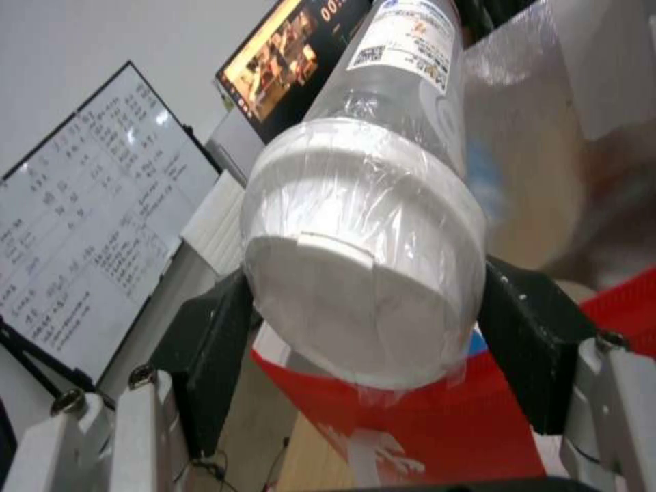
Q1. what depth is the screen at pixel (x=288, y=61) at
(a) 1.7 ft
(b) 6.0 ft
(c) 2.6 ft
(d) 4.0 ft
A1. d

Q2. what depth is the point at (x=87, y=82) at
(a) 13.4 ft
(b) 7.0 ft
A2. b

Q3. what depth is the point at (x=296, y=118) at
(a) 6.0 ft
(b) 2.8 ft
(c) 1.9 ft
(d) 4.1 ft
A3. d

